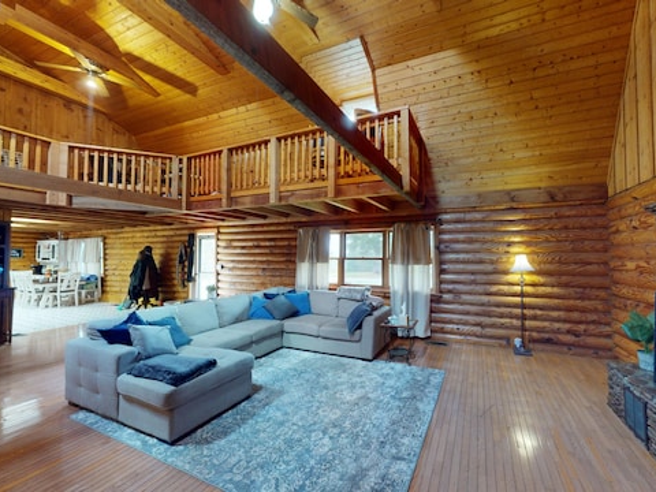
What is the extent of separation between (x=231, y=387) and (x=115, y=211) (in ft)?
15.7

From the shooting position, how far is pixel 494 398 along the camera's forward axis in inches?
115

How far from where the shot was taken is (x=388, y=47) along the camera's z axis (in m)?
4.16

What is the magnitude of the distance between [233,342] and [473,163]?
4300 millimetres

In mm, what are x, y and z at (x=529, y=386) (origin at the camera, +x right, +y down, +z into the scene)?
(2291, 1581, 3144)

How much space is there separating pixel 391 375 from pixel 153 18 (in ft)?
19.5

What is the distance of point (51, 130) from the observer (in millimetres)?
6870

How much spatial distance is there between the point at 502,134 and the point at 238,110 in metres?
4.76

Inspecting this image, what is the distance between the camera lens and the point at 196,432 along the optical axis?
2.60 meters

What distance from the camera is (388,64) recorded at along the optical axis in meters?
4.31

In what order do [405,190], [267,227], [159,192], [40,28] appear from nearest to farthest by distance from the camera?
1. [405,190]
2. [40,28]
3. [159,192]
4. [267,227]

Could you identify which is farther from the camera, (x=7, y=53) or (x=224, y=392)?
(x=7, y=53)

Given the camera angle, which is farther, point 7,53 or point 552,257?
point 7,53

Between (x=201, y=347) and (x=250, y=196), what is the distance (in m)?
2.50

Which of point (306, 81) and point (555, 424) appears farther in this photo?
point (555, 424)

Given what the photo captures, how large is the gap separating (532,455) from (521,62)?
4.25 metres

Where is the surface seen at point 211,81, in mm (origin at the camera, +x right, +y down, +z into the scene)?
(-2061, -2998, 5760)

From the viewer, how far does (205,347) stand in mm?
3467

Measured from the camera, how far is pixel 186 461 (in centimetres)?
226

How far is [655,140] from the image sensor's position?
2801 mm

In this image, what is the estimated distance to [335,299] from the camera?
5049 millimetres

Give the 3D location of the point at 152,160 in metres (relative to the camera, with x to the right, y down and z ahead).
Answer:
(-3.03, -1.51, 5.71)

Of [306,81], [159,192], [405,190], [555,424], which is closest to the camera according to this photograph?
[306,81]
